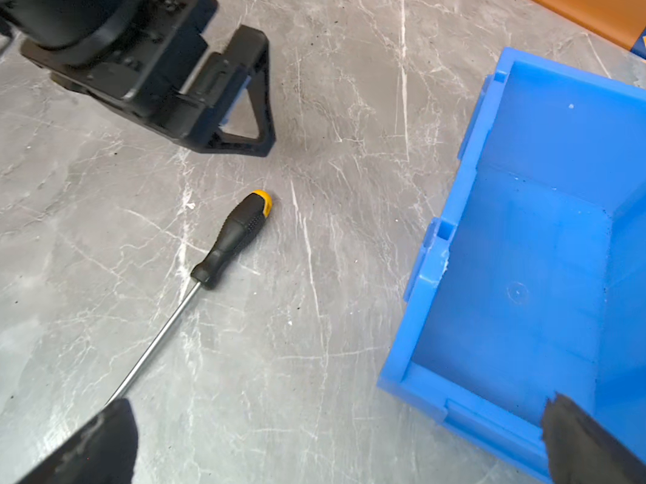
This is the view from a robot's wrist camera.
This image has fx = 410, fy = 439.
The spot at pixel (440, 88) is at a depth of 17 inches.
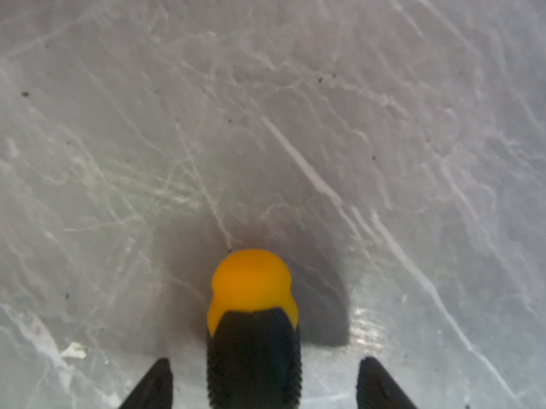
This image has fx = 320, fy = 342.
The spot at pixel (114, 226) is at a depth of 4 inches.
